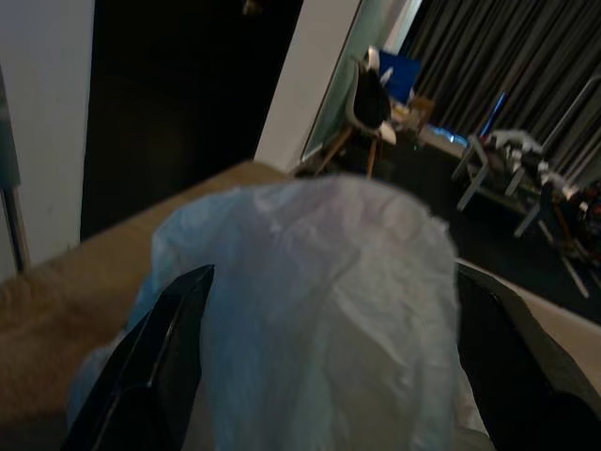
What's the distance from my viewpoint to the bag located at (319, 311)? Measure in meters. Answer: 0.079 meters
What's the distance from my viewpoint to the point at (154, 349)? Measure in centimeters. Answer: 7.1 centimeters
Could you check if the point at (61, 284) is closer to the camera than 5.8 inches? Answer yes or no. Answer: no
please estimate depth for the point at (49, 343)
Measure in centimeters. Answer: 20.5 centimeters
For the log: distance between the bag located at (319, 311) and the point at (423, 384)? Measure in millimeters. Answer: 24 millimeters
